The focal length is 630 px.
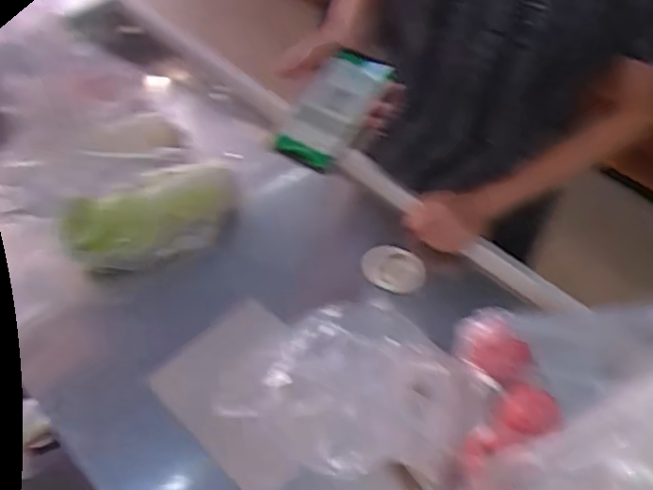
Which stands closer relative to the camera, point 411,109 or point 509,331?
point 509,331

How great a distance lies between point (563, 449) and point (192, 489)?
15.00 inches

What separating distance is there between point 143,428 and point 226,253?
0.871 ft

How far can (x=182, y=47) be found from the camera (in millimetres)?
1189

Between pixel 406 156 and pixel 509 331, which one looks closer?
pixel 509 331

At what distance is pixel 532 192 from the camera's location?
0.847 metres

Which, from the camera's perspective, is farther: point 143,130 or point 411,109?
point 143,130

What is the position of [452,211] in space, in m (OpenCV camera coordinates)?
(0.172, -0.046, 0.858)

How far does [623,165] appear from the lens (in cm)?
171.3

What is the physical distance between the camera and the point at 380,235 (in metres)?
0.879

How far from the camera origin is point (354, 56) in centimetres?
72.4

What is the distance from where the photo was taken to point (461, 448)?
2.095 ft

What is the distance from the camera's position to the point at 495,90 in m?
0.725

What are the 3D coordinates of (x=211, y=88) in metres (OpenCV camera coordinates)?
(-0.214, -0.292, 1.172)

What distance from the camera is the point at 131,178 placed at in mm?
847

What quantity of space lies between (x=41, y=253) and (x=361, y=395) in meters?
0.519

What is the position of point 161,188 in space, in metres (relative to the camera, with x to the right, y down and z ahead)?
(-0.225, -0.077, 0.861)

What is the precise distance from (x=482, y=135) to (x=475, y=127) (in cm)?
1.7

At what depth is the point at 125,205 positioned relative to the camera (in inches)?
31.85

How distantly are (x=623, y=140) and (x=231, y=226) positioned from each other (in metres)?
0.523

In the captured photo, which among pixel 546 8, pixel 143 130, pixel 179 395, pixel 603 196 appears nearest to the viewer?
pixel 546 8

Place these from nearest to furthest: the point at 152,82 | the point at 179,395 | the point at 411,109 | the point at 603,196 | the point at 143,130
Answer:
the point at 179,395
the point at 411,109
the point at 143,130
the point at 152,82
the point at 603,196

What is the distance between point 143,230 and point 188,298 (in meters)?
0.112
